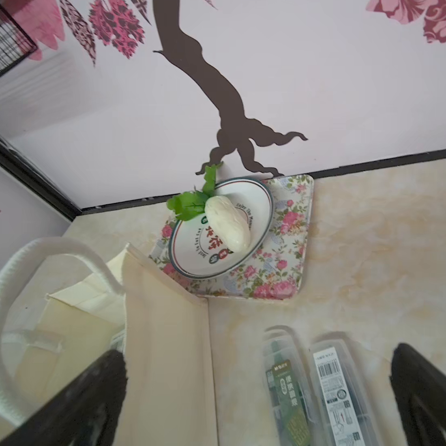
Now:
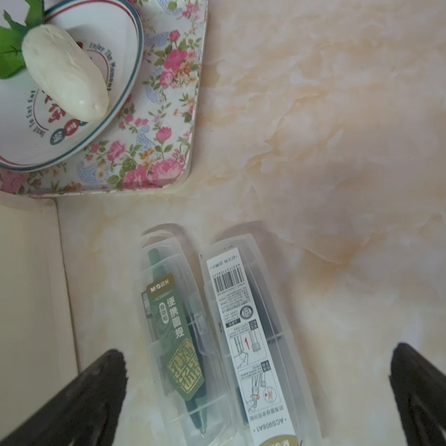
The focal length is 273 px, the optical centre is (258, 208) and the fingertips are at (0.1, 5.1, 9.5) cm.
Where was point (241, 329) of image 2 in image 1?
[338, 405]
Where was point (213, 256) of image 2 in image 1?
[317, 351]
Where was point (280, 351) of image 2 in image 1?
[367, 427]
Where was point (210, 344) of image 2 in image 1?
[315, 415]
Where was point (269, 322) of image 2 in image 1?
[358, 405]
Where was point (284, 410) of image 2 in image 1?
out of view
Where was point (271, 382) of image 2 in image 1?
out of view
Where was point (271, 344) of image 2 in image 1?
[360, 420]
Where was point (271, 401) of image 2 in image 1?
out of view
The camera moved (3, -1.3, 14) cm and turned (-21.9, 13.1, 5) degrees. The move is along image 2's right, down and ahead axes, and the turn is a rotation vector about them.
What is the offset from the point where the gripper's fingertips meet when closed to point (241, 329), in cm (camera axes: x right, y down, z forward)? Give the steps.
Match in image 1: (338, 405)
Lens distortion: small, but non-square pixels can throw off triangulation
Depth by eye ≈ 17.5 cm
Right of the camera ≈ -1.1 cm
Down from the camera ≈ 7.2 cm
Offset = (right, down, depth) − fingertips = (-1.1, 7.2, 17.5) − (0.1, 5.1, 9.5) = (-1.2, 2.1, 8.0) cm
Between the fingers? no
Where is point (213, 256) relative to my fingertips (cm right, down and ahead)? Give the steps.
Match in image 1: (317, 351)
Lens distortion: small
Corrected for the turn = (317, 351) rotated by (21.9, -13.1, -5) degrees = (257, 231)
Shift in x = 257 − 213 = 44 px
Pixels from centre = 257 − 258 = -1 px
Depth = (focal length × move right − pixels from centre × move ahead) / shift = (273 × 3 − (-1) × 14) / 44 = (819 − (-14)) / 44 = 833 / 44 = 18.9 cm
Right of the camera ≈ -3.1 cm
Down from the camera ≈ 3.1 cm
Offset = (right, down, depth) − fingertips = (-3.1, 3.1, 18.9) − (0.1, 5.1, 9.5) = (-3.2, -2.0, 9.4) cm
Between the fingers? no
